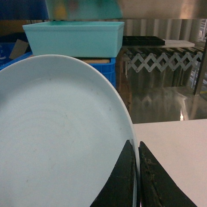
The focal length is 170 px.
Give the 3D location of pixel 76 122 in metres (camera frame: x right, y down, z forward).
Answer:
(-0.020, 0.014, 0.129)

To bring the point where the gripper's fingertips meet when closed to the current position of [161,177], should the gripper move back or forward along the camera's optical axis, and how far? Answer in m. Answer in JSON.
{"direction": "back", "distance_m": 0.030}

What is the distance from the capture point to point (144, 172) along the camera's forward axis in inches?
2.96

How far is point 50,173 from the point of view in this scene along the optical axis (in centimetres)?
12.3

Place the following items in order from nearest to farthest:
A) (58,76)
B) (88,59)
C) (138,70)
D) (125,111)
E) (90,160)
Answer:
1. (125,111)
2. (90,160)
3. (58,76)
4. (88,59)
5. (138,70)

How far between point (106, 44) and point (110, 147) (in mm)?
514

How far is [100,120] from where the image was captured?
0.12 meters

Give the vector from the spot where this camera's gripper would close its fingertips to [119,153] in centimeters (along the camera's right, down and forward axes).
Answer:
(-0.8, 0.6, 0.5)

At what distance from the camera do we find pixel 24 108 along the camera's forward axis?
0.15 meters

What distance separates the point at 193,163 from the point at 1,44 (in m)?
0.93

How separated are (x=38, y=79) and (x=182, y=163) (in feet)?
1.40

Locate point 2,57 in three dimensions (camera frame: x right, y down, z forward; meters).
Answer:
(-0.465, -0.215, 0.849)

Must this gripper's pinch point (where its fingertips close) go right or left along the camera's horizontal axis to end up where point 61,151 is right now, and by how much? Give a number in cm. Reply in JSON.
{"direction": "left", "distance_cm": 4.8}

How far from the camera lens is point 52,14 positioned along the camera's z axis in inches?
30.72

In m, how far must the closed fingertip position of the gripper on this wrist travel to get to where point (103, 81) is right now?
0.04

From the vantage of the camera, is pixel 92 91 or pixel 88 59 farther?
pixel 88 59

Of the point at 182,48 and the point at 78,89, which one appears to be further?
the point at 182,48

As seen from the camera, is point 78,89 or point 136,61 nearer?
point 78,89

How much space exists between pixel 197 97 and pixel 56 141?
151.7 cm

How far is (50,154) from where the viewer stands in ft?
0.42

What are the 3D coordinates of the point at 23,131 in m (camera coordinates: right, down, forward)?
(-0.064, 0.023, 0.144)

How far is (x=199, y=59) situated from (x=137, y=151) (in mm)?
1738

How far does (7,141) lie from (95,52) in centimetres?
49.4

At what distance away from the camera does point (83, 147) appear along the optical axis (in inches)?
4.76

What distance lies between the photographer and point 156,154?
0.47 metres

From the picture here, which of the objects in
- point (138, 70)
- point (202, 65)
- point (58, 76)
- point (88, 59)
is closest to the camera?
point (58, 76)

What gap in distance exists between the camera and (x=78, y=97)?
0.13m
